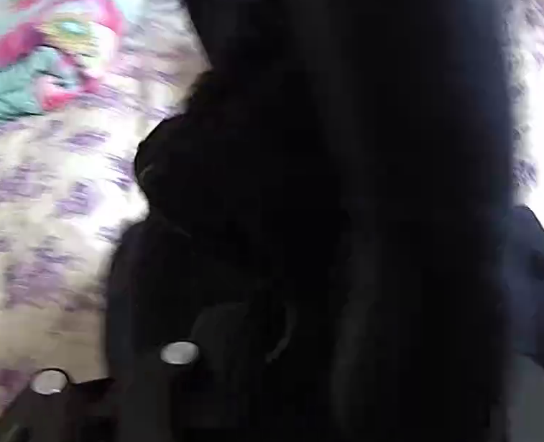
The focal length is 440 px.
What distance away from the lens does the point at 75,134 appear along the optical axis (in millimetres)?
448

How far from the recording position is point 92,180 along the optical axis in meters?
0.391

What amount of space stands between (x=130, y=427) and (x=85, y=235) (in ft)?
0.990

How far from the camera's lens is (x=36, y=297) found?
28.9 cm

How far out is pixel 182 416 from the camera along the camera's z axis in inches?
2.79

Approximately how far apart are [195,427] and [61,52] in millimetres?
548

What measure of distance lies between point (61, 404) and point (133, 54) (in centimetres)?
65.7

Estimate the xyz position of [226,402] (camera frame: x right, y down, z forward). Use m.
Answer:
(-0.009, 0.033, 0.075)

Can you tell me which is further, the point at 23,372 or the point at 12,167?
the point at 12,167

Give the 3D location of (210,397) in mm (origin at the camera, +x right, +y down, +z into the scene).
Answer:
(-12, 32, 76)

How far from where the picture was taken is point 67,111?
1.634 ft

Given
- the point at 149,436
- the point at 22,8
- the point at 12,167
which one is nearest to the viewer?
the point at 149,436

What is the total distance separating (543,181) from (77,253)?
376mm

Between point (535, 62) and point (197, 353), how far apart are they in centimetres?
56.9

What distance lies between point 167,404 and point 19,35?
58.3cm

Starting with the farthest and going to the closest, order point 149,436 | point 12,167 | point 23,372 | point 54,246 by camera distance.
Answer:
point 12,167 → point 54,246 → point 23,372 → point 149,436

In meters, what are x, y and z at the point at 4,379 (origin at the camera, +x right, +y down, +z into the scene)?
(-0.176, 0.107, 0.237)

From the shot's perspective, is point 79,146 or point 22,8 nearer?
point 79,146

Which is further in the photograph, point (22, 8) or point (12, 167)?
point (22, 8)

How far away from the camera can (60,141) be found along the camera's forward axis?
0.444 m

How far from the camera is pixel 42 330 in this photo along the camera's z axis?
267mm

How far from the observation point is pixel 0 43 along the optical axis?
0.482 m

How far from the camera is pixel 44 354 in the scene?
0.825 ft
